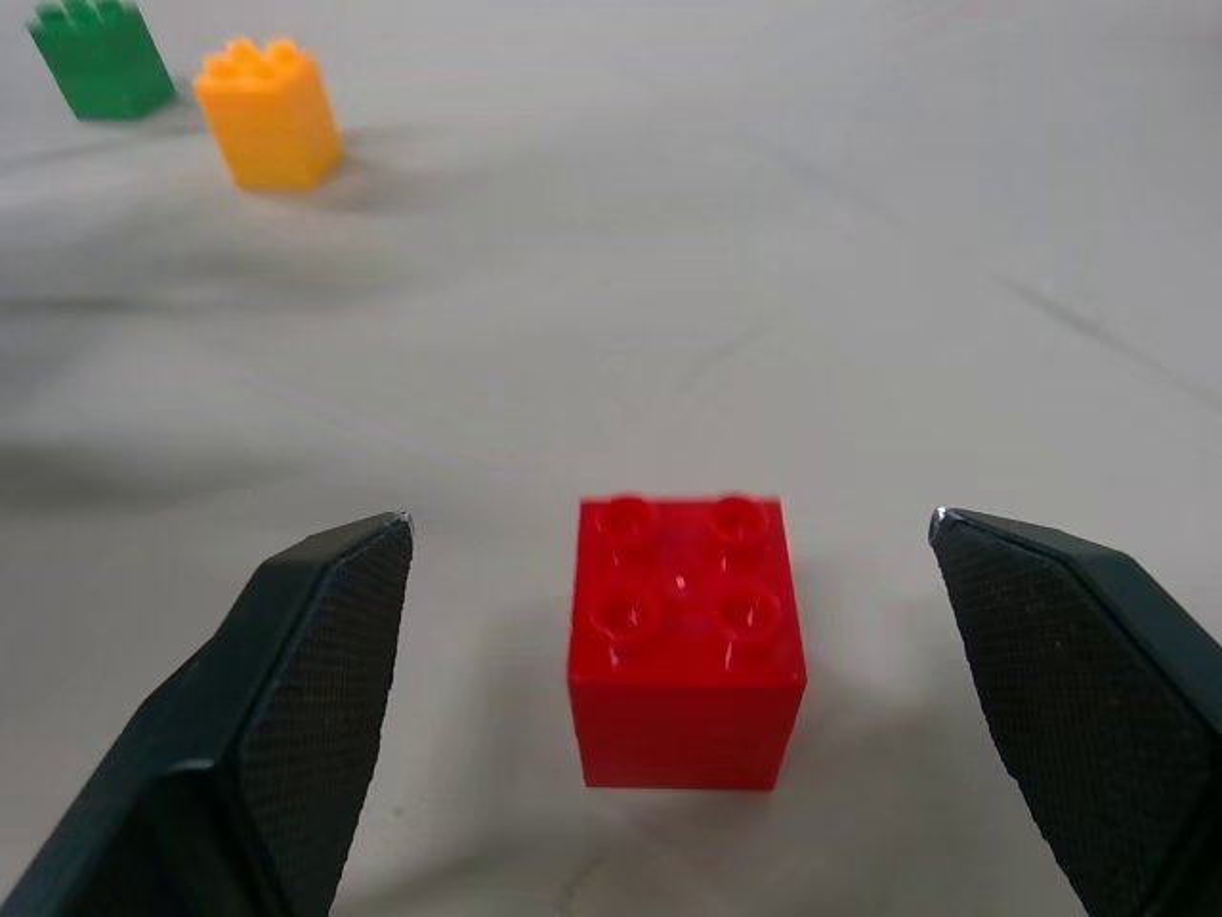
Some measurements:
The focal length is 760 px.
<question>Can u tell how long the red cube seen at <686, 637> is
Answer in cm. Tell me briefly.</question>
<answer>It's about 4.5 centimetres long.</answer>
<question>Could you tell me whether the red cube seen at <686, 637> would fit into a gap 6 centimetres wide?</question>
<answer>yes</answer>
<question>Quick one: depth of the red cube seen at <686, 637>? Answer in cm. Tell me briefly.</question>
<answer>The camera is 9.9 centimetres from the red cube seen at <686, 637>.</answer>
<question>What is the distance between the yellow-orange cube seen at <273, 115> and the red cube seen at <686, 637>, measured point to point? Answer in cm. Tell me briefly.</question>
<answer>roughly 23.1 centimetres</answer>
